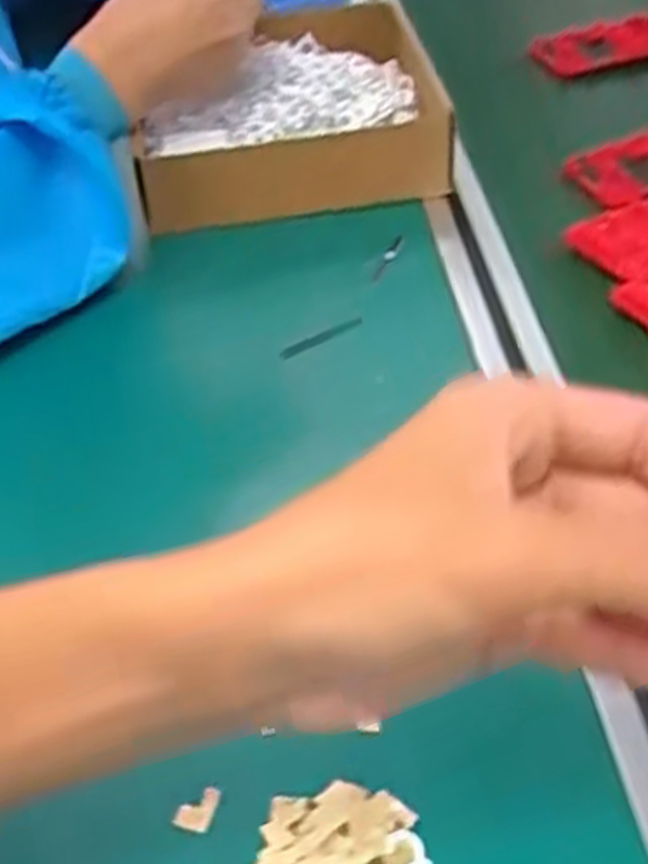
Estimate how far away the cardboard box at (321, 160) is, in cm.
73.1
